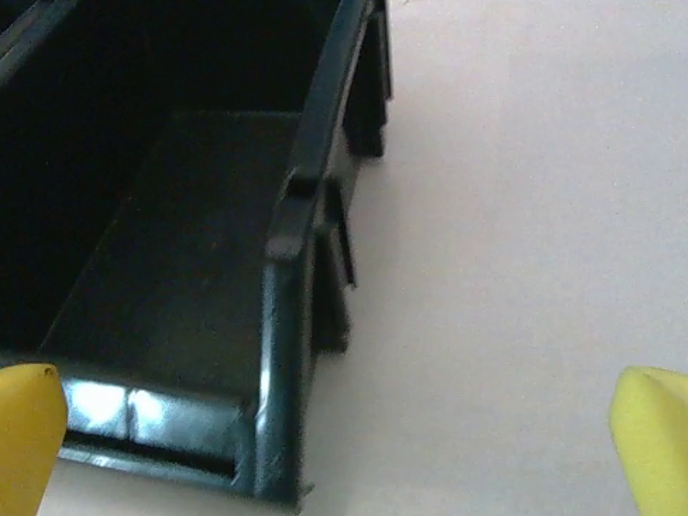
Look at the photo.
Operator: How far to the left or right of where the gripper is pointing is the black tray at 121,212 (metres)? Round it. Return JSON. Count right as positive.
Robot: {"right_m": -0.09}
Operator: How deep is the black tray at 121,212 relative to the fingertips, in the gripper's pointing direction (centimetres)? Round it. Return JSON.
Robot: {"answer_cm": 14}
